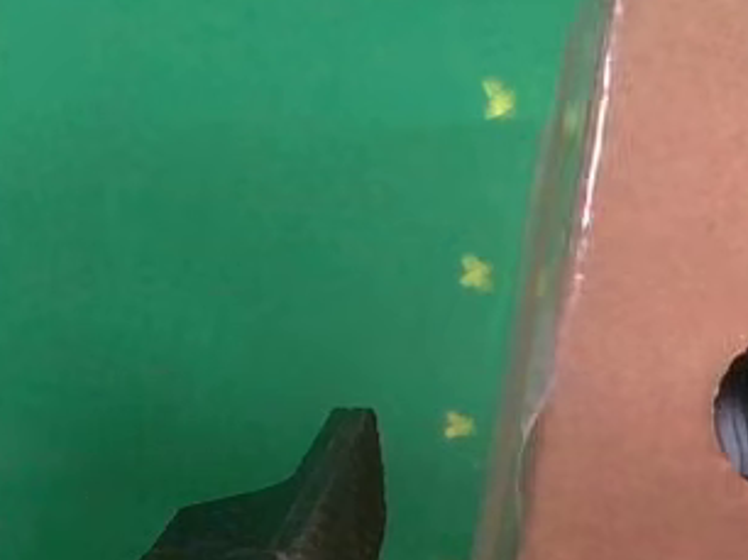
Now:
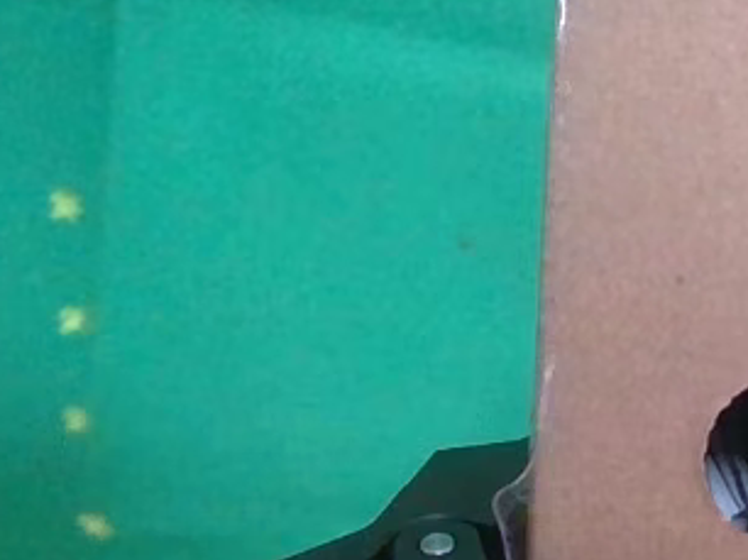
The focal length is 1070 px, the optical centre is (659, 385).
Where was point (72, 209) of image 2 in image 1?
hidden
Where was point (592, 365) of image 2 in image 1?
moved
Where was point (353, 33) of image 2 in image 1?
out of view
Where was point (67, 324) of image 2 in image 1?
hidden
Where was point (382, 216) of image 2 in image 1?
out of view
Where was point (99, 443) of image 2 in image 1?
hidden
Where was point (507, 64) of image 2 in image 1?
out of view
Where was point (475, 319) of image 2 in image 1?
out of view
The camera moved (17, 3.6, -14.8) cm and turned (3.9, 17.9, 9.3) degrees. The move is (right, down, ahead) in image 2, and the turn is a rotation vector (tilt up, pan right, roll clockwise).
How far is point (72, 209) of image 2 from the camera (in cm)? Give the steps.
In image 1: hidden, so can't triangulate
Estimated depth ≈ 50.8 cm
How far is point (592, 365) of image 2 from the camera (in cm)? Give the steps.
In image 1: it moved, so can't triangulate
Estimated depth ≈ 12.0 cm
